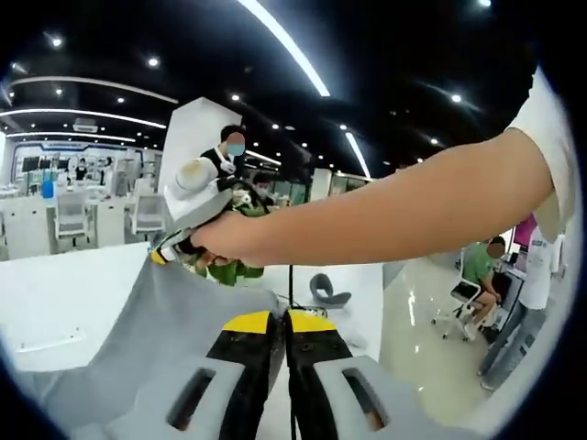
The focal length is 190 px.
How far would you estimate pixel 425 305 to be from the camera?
7.230ft

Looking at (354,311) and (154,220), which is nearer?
(354,311)

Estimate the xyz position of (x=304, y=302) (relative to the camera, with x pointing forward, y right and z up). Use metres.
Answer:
(0.663, 0.062, -0.285)

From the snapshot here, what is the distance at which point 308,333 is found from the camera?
0.273 feet

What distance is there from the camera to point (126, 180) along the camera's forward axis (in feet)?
7.830

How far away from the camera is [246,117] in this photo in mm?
3862

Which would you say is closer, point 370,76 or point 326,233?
point 326,233

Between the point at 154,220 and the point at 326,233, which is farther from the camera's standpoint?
the point at 154,220

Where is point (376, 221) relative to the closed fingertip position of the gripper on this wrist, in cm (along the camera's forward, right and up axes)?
(2.2, 7.4, 5.2)

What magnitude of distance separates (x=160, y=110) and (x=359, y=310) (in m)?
5.279

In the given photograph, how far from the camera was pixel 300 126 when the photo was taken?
13.568 feet

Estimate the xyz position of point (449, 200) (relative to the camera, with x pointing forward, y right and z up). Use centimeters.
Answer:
(11.0, 12.4, 1.8)

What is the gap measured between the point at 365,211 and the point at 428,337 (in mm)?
2430

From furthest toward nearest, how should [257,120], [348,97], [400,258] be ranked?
[257,120]
[348,97]
[400,258]

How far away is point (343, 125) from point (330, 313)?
13.448ft

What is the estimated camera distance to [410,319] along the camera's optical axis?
6.259ft

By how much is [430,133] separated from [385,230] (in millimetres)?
4616

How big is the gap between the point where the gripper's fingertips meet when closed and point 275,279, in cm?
73.5

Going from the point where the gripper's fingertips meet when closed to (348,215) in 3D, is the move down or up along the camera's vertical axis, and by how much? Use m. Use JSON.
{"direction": "up", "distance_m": 0.057}

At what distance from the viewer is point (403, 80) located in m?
1.899

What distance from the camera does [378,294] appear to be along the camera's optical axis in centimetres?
79.0

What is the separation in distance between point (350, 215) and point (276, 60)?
10.094 feet

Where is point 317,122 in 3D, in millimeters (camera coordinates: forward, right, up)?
(3811, 656, 2212)

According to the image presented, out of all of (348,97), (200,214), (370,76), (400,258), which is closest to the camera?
(400,258)

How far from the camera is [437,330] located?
1.591m

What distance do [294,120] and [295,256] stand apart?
4.330m

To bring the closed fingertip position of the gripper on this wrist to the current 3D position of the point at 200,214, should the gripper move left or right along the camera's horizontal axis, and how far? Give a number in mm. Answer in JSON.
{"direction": "left", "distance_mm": 101}
